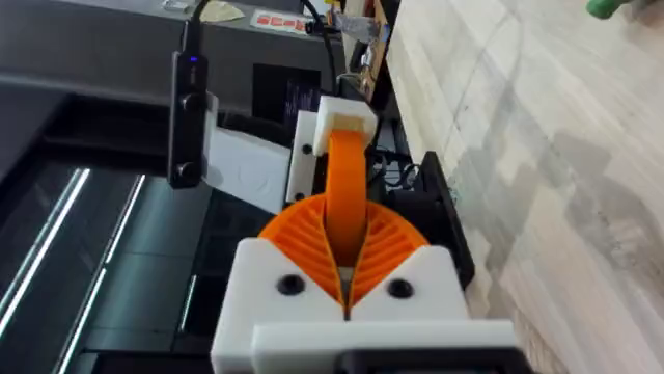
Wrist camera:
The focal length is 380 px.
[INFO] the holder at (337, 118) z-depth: 24 centimetres
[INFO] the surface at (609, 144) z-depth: 23 centimetres
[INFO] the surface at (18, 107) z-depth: 307 centimetres
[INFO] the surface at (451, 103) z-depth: 48 centimetres
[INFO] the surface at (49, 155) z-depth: 304 centimetres
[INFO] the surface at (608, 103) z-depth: 24 centimetres
